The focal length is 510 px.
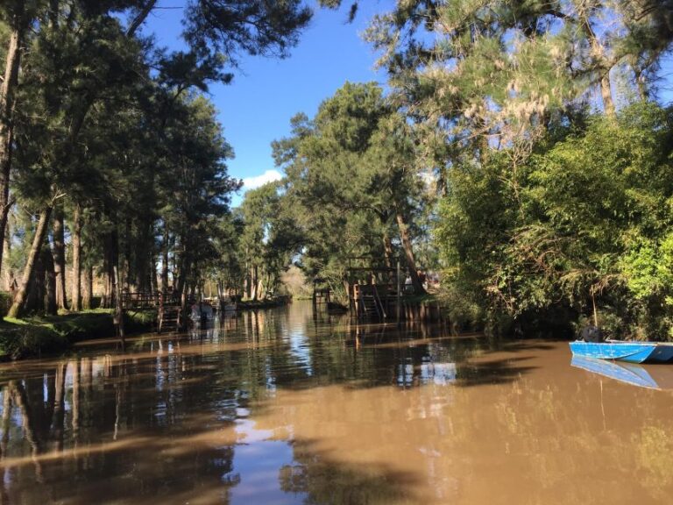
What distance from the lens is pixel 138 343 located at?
2072cm

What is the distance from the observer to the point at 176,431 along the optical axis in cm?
733

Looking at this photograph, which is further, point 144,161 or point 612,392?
point 144,161

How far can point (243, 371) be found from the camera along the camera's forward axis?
12516mm

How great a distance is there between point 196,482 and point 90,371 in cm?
921

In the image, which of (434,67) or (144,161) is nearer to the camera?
(434,67)

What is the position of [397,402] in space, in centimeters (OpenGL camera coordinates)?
(102, -253, -865)

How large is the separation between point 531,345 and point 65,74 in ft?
51.5

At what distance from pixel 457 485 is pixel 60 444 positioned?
520 cm

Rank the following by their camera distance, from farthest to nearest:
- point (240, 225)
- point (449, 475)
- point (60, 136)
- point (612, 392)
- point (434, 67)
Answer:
point (240, 225) > point (60, 136) > point (434, 67) > point (612, 392) > point (449, 475)

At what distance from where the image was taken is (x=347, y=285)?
120ft

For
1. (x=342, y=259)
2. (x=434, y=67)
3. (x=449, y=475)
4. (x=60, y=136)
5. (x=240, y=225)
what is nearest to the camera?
(x=449, y=475)

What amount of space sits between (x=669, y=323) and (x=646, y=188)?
3.08 m

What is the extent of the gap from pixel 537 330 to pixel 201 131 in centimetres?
2530

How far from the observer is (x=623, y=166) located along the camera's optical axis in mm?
11555

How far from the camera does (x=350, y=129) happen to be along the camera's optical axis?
3356 centimetres

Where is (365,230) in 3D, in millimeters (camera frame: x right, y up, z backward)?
(2035, 1549, -35625)

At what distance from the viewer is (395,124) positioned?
2133 centimetres

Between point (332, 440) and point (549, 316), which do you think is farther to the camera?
point (549, 316)

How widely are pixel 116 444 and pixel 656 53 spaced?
10.7 meters

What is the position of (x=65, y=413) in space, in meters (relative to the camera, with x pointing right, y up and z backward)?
(-4.60, -2.73, -8.71)

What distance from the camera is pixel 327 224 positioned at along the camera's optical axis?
36062mm

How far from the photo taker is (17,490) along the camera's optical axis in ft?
17.4
